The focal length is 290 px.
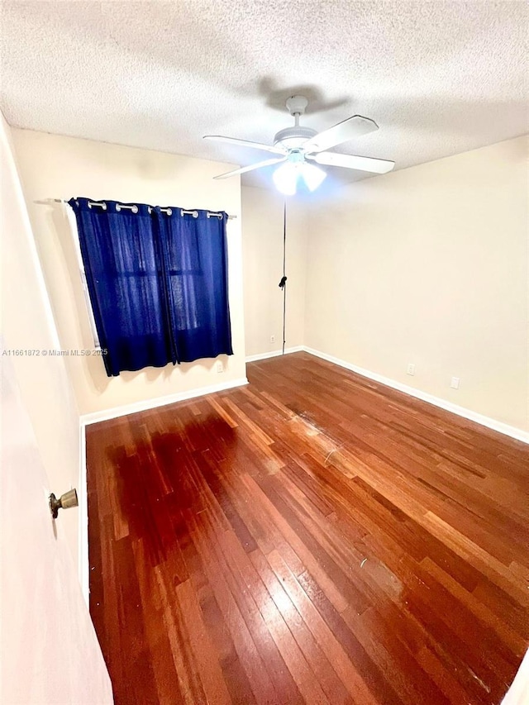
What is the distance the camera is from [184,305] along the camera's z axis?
286 cm

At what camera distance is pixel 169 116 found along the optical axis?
6.12 feet

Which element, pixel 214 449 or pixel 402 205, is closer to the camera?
pixel 214 449

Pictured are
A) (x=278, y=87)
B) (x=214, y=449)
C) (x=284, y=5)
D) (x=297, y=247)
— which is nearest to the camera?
(x=284, y=5)

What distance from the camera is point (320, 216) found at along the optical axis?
4027 millimetres

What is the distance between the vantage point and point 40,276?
6.73 ft

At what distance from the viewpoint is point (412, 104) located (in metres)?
1.73

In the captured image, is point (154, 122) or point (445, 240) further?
point (445, 240)

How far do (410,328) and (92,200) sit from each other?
3209mm

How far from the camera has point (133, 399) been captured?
288cm

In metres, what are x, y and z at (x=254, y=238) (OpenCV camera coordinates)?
(-0.13, -1.56, 3.94)

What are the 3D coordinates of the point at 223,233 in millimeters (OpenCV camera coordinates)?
(-409, -1190, 2889)

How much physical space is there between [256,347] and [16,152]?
3151mm

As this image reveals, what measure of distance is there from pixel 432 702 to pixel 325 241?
4.11 metres

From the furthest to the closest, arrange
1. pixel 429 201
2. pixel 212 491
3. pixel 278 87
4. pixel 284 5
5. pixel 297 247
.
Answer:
1. pixel 297 247
2. pixel 429 201
3. pixel 212 491
4. pixel 278 87
5. pixel 284 5

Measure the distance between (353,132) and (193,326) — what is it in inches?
82.5

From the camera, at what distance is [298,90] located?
5.21 ft

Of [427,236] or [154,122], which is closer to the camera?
[154,122]

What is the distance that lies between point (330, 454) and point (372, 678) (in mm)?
1285

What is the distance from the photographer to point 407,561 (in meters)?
1.49

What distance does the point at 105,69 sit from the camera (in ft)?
4.63

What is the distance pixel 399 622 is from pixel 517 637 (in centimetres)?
47

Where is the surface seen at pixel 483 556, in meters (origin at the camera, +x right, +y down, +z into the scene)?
(1.15, 1.07, 1.52)
